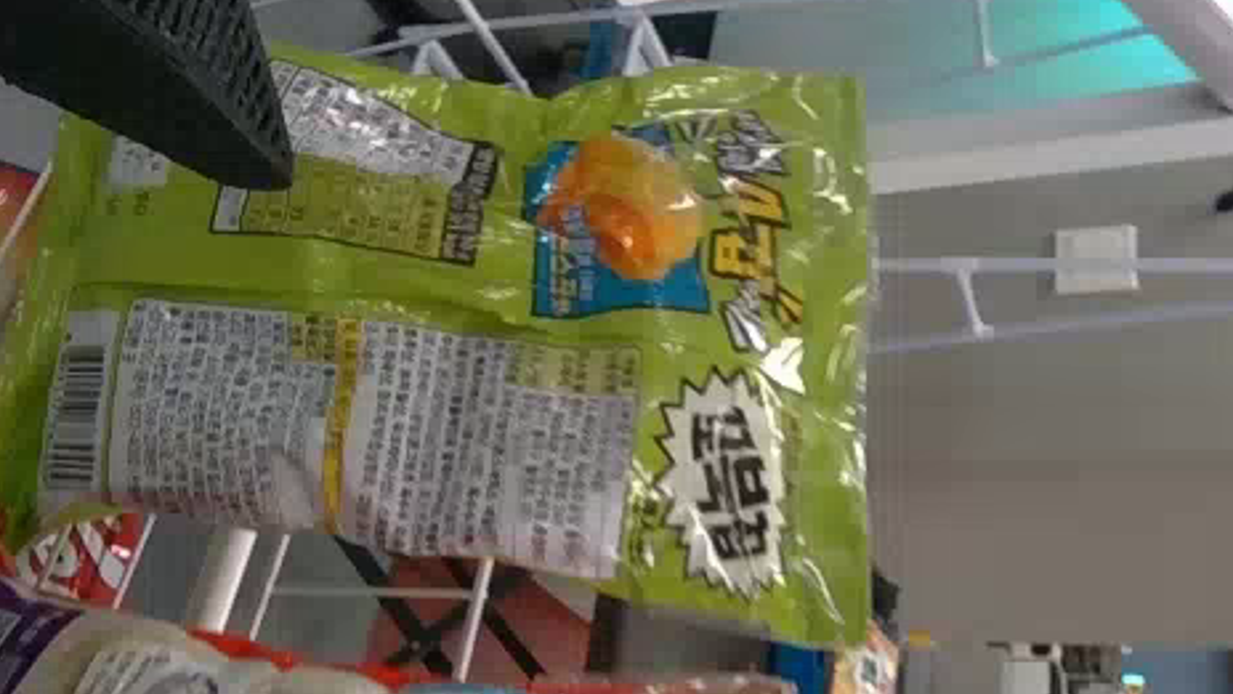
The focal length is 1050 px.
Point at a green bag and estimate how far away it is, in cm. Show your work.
Position in the image: (527, 331)
Endpoints: (35, 258), (862, 365)
Size in the image = sqrt((862 - 35)^2 + (365 - 258)^2) = 834 px
Real size: about 22.1 cm
Depth = focal length * real size / size in the image = 1050 * 22.1 / 834 = 27.8 cm
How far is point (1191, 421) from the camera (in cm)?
144.4
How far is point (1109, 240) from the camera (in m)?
1.588
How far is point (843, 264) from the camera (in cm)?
28.7
